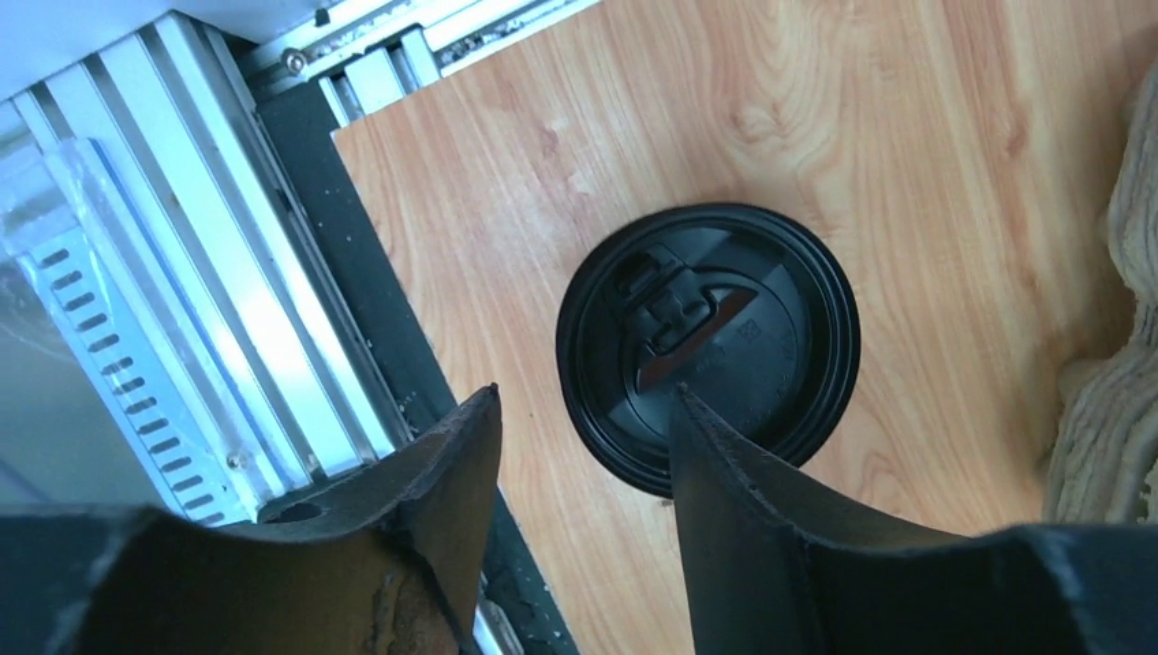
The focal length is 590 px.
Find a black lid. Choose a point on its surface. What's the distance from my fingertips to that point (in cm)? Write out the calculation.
Where the fingertips would meet: pixel (584, 402), depth ≈ 14.9 cm
Black lid: pixel (710, 341), depth ≈ 18.7 cm
Ahead = object depth − fingertip depth = 18.7 − 14.9 = 3.8 cm
Right of the fingertips ≈ 4.0 cm
Down from the fingertips ≈ -1.5 cm
Total distance = √(ahead² + right² + down²) = √(3.8² + 4.0² + (-1.5)²) = 5.7 cm
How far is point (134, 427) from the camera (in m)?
0.292
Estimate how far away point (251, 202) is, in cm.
26.6
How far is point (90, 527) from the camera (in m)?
0.033
